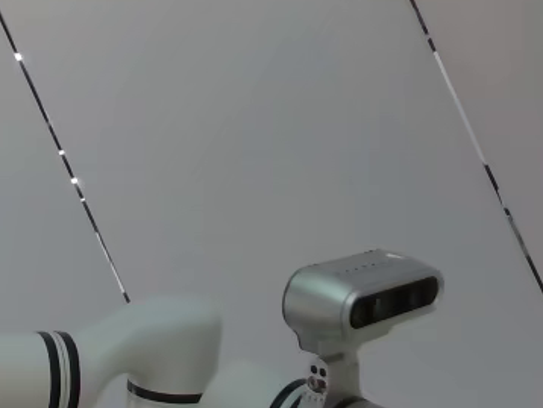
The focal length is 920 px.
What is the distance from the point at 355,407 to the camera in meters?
0.53

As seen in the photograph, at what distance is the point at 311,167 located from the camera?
93.8 centimetres

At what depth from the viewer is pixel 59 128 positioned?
897mm

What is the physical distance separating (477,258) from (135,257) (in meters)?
0.35

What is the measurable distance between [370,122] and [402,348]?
23.4 cm

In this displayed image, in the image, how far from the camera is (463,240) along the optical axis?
0.96 meters

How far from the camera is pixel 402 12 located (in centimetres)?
96.6

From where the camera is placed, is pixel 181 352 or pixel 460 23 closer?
pixel 181 352

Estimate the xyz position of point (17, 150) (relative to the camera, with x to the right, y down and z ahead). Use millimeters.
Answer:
(-243, -51, 884)

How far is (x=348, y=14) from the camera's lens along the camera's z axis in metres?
0.96

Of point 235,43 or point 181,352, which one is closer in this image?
point 181,352

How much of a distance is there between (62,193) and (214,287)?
17.3cm

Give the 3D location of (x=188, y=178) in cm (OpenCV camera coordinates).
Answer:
(-8.2, -2.6, 91.5)

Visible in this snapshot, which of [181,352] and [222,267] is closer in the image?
[181,352]

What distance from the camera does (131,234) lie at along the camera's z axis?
0.90m

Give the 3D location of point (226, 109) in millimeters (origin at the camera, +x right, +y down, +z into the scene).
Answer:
(-45, -94, 929)

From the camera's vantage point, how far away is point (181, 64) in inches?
36.44

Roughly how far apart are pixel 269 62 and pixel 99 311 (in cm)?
30.2

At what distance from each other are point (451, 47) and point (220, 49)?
23.5 cm

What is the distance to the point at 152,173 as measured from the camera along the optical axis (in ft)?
2.98

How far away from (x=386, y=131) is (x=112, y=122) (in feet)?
0.91
